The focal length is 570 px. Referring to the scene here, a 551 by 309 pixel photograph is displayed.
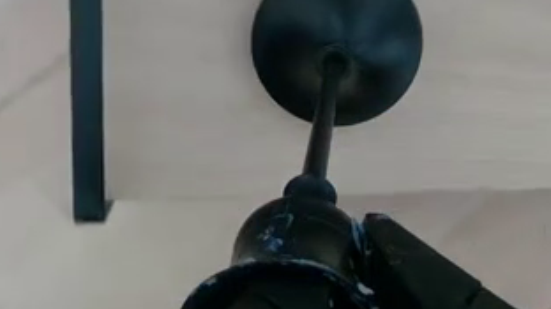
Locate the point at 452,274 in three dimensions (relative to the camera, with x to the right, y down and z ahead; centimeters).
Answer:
(2.4, 1.6, 7.9)

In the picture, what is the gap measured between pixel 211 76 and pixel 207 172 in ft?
0.134

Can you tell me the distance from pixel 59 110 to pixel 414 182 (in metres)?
0.236

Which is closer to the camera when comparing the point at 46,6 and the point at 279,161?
the point at 279,161

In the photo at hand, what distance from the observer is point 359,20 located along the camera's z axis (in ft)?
0.676

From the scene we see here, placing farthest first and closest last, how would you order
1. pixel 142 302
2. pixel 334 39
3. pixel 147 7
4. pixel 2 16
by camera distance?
pixel 142 302, pixel 2 16, pixel 147 7, pixel 334 39

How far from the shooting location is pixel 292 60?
0.703 feet

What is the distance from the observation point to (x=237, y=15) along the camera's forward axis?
0.240m

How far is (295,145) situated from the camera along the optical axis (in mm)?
251

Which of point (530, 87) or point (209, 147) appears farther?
point (530, 87)

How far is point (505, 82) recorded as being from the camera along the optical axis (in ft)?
0.886

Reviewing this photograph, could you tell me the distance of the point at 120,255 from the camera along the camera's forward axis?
39.3cm

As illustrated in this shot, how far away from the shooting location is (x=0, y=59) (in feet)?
1.196

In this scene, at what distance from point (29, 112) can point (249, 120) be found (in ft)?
0.638

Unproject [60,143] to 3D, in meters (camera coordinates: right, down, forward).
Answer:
(-0.141, -0.007, 0.377)

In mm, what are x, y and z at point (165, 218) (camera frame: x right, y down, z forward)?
(-76, 43, 396)

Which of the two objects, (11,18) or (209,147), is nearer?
(209,147)

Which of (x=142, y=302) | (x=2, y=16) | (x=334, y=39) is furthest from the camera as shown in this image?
(x=142, y=302)

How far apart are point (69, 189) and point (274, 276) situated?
33.2 cm

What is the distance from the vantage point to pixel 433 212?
0.435 m

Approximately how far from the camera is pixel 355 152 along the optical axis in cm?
26.0

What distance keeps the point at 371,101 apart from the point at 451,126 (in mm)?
67

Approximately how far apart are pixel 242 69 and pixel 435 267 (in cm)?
17.5
